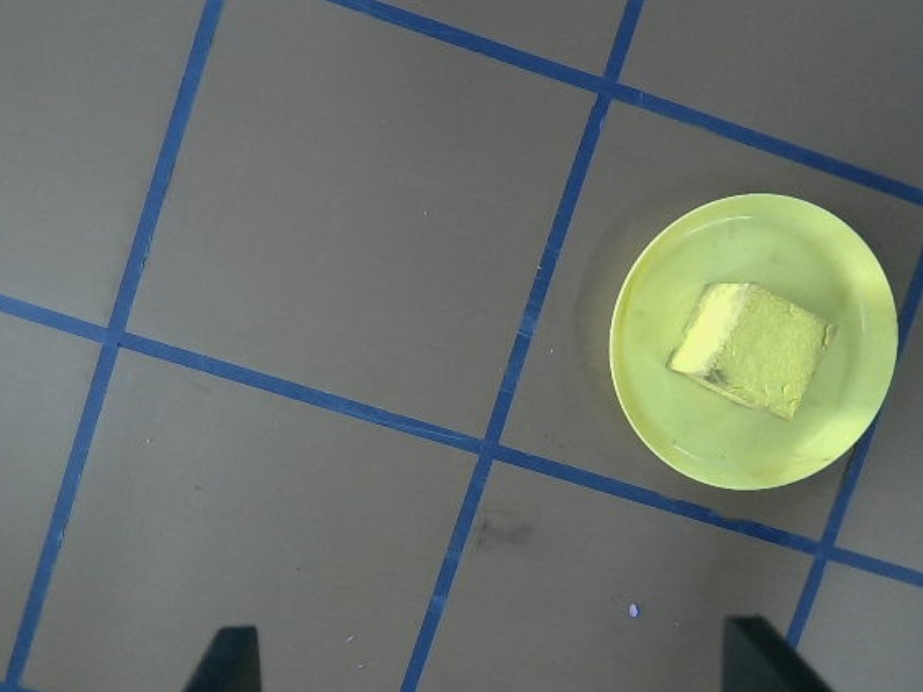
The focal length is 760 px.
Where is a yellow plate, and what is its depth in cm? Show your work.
Location: (779, 241)
Edges: (753, 194), (753, 489)
Apparent span = 489 - 194 = 295 px
Real span ≈ 18.7 cm
Distance from the camera = focal length × real span / apparent span = 760 × 18.7 / 295 = 48.2 cm
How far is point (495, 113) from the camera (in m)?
0.471
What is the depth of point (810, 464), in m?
0.487
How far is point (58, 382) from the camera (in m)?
0.469
